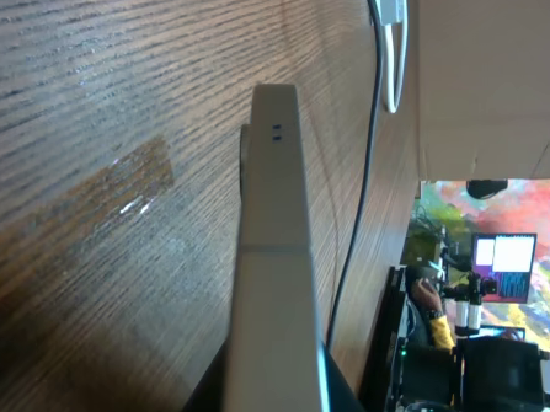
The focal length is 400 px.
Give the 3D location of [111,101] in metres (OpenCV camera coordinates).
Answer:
(-0.044, -0.028, 0.107)

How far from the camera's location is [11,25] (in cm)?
8.3

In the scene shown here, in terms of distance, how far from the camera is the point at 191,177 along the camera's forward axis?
14.0 cm

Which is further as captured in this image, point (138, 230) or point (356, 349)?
point (356, 349)

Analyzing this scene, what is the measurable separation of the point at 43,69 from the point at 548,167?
36.50 inches

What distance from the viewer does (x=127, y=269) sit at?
11.5cm

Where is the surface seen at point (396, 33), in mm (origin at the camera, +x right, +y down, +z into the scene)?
(155, -220, 508)

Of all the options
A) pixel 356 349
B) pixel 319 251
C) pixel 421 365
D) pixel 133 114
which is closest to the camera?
pixel 133 114

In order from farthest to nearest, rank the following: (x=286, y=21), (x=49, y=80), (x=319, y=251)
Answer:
(x=319, y=251), (x=286, y=21), (x=49, y=80)

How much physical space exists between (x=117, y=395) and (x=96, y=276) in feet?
0.12

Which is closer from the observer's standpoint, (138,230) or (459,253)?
(138,230)

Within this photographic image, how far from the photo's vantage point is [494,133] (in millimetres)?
800

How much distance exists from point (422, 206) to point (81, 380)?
8.506 ft

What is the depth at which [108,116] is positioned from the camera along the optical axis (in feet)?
0.35

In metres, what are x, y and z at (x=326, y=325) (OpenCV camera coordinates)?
(0.039, 0.089, 0.298)

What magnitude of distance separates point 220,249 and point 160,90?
6.6 cm

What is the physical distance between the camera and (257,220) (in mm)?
83

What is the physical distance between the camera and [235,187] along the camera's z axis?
0.17 metres

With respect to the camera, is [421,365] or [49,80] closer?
[49,80]

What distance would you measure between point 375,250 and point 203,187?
0.35m

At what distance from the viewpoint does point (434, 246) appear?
2314 mm

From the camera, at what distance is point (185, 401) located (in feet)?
0.20
